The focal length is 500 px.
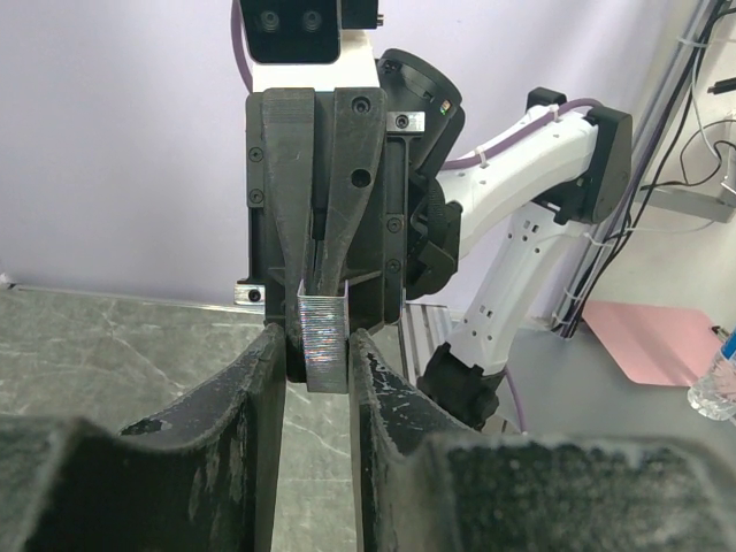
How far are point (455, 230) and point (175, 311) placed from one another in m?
0.602

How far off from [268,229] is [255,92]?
5.8cm

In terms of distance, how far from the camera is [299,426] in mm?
654

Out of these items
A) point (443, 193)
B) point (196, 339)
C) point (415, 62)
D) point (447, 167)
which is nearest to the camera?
point (415, 62)

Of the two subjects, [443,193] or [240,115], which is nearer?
[443,193]

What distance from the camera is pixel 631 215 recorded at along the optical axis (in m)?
0.804

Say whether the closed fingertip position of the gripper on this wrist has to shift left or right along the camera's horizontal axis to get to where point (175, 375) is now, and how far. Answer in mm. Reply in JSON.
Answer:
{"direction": "left", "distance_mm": 264}

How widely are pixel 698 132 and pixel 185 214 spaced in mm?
806

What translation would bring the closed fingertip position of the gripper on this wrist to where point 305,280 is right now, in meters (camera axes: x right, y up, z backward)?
(-0.006, 0.017, -0.010)

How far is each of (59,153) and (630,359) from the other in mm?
990

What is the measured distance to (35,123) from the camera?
2.317 ft

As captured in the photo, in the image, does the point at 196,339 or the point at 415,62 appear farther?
the point at 196,339

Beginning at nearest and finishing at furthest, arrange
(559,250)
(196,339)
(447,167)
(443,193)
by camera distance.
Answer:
(443,193), (447,167), (559,250), (196,339)

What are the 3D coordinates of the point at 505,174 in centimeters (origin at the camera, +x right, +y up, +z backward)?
(10.9, 8.1, -40.2)

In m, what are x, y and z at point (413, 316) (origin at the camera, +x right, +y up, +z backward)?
(0.078, -0.072, -0.881)

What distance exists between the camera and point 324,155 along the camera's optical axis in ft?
0.638

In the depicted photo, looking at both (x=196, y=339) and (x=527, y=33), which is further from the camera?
(x=196, y=339)

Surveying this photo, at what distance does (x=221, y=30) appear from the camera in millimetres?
650

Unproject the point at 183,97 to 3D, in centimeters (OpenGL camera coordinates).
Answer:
(-26.5, 25.6, -69.4)

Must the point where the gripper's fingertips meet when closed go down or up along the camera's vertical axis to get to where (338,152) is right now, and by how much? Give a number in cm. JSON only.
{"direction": "up", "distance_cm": 6.6}

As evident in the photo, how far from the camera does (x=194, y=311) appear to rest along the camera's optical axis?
820 mm

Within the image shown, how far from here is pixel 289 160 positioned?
0.189 m

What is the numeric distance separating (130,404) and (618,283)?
893mm

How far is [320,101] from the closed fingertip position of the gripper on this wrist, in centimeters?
10.5

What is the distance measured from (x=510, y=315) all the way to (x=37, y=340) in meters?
0.672

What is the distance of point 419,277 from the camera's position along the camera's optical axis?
1.106 feet

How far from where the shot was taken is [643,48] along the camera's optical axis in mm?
690
